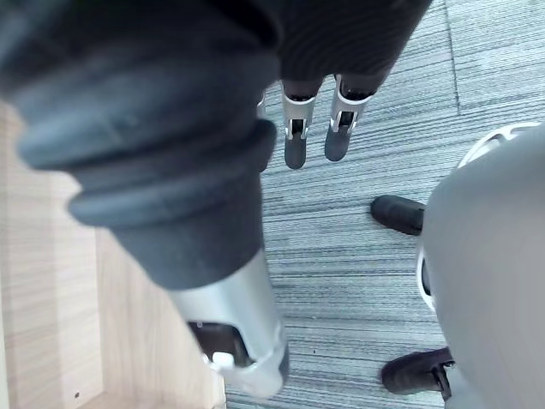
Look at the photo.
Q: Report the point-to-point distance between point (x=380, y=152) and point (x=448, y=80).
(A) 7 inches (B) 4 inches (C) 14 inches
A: (A) 7 inches
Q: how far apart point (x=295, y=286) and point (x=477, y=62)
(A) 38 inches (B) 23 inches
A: (B) 23 inches
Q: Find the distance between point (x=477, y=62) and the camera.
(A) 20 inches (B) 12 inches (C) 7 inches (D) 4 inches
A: (A) 20 inches
